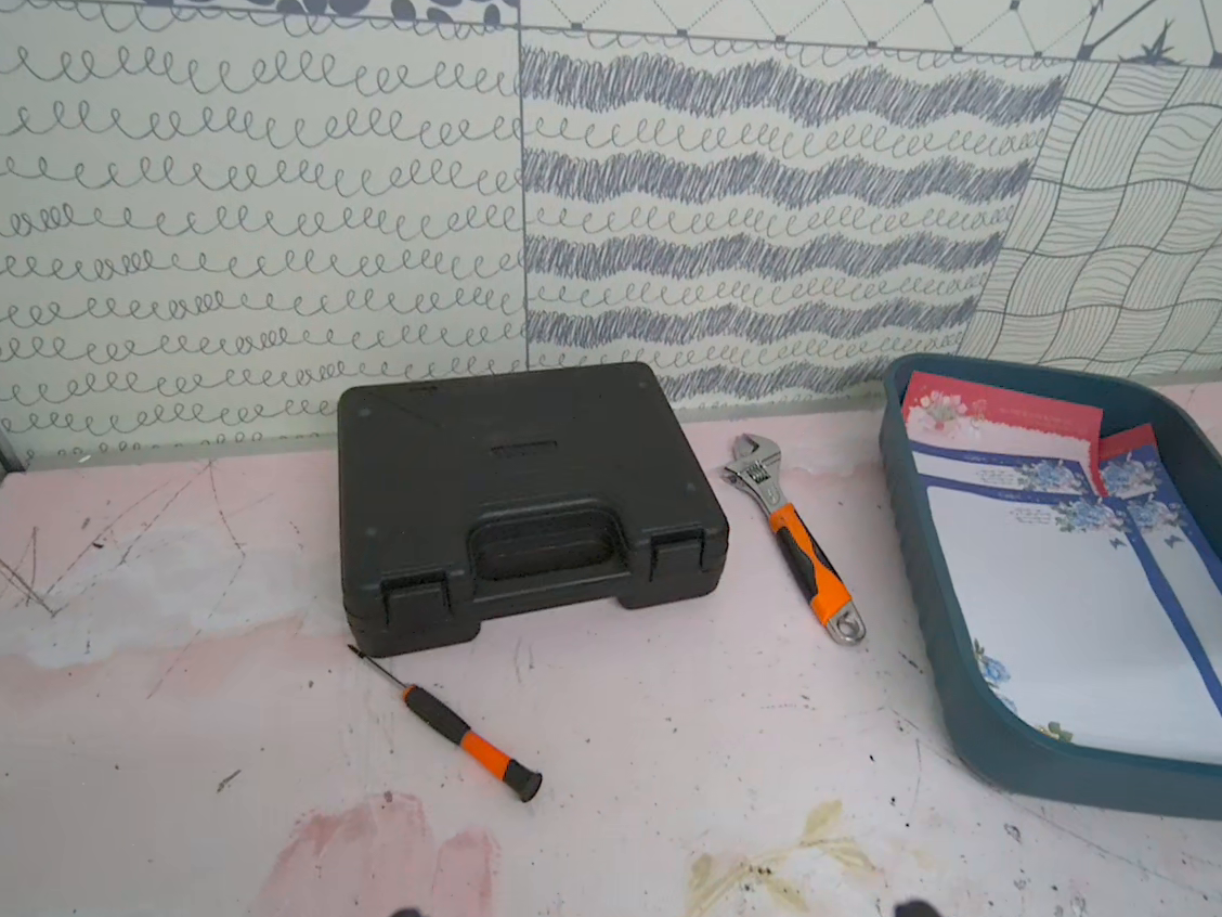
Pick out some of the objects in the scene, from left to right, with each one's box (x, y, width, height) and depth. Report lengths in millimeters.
1. black plastic tool case: [338, 362, 390, 294], 438 mm
2. orange black screwdriver: [348, 645, 195, 157], 378 mm
3. adjustable wrench: [723, 434, 143, 211], 576 mm

